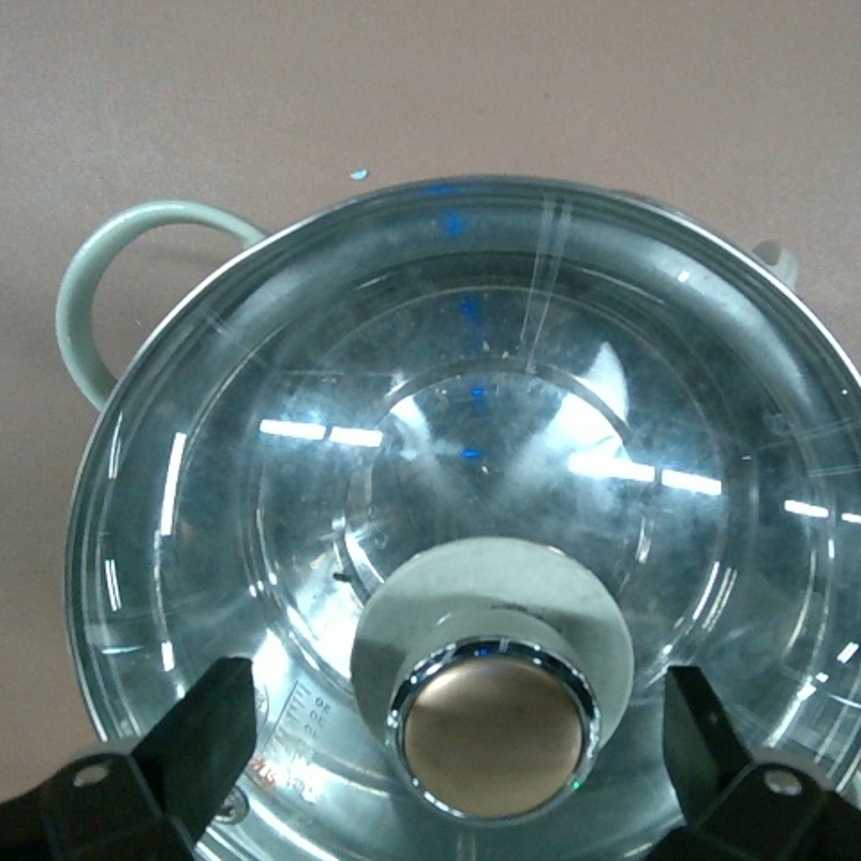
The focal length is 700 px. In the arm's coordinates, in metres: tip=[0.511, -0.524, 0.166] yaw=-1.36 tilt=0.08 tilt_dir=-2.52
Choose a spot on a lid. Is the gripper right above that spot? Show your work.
Lid: pixel (463, 359)
Going straight down, the gripper lands at: (460, 701)
Error right in the picture ≈ 0.001 m
Error up in the picture ≈ 0.075 m
Picture right, in the arm's axes = (cos(yaw), sin(yaw)) = (cos(-1.36), sin(-1.36)) = (0.209, -0.978)
Picture up, in the arm's axes = (-sin(yaw), cos(yaw)) = (0.978, 0.209)
Move = error right × picture right + error up × picture up = 0.001 × (0.209, -0.978) + 0.075 × (0.978, 0.209) = (0.074, 0.015) m
Goal = tip + move = (0.511, -0.524) + (0.074, 0.015) = (0.585, -0.509) m
Length of the move = √(0.074² + 0.015²) = 0.076 m
Lined up (within 0.02 m)? 0.076 ≥ 0.02, so no
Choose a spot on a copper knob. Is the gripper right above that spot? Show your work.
Copper knob: pixel (495, 732)
Going straight down, the gripper lands at: (460, 701)
Error right in the picture ≈ 0.008 m
Error up in the picture ≈ 0.005 m (as if seen from straight overhead; perspective puts the point's pixel below the landing spot)
Picture right, in the arm's axes = (cos(yaw), sin(yaw)) = (cos(-1.36), sin(-1.36)) = (0.209, -0.978)
Picture up, in the arm's axes = (-sin(yaw), cos(yaw)) = (0.978, 0.209)
Move = error right × picture right + error up × picture up = 0.008 × (0.209, -0.978) + 0.005 × (0.978, 0.209) = (0.007, -0.007) m
Goal = tip + move = (0.511, -0.524) + (0.007, -0.007) = (0.518, -0.531) m
Length of the move = √(0.007² + (-0.007)²) = 0.010 m
Lined up (within 0.02 m)? 0.010 < 0.02, so yes
